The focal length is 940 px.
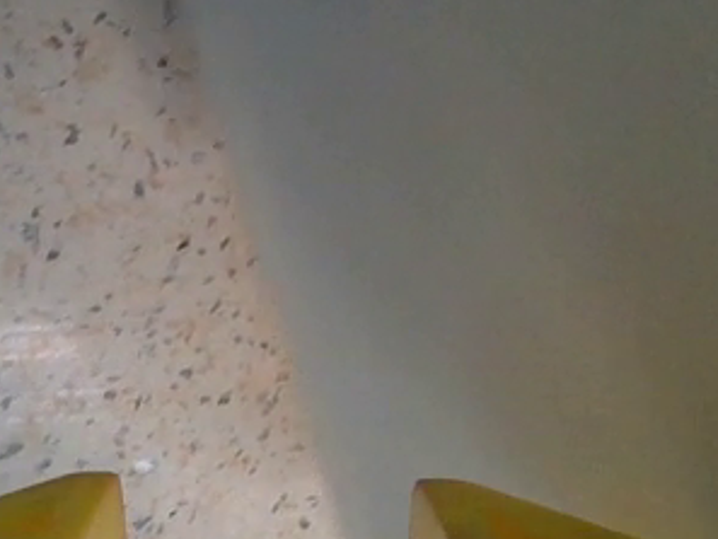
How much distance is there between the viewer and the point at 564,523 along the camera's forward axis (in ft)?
0.272

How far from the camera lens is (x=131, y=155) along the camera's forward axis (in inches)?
6.32

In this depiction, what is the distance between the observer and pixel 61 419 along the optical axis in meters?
0.172

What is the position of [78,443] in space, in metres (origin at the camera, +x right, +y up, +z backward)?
(-0.053, -0.033, -0.176)

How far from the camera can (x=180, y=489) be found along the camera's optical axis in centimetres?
19.7

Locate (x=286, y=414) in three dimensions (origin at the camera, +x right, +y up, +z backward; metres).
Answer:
(-0.016, -0.031, -0.209)

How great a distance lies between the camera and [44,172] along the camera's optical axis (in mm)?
151

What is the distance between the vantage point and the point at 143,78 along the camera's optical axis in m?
0.156

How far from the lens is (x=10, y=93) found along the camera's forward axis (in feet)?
0.468

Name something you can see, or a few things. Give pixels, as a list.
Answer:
- white panel (641, 88)

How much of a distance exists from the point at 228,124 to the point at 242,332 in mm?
47

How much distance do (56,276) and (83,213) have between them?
0.012 m

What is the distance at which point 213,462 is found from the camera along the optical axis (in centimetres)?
20.1
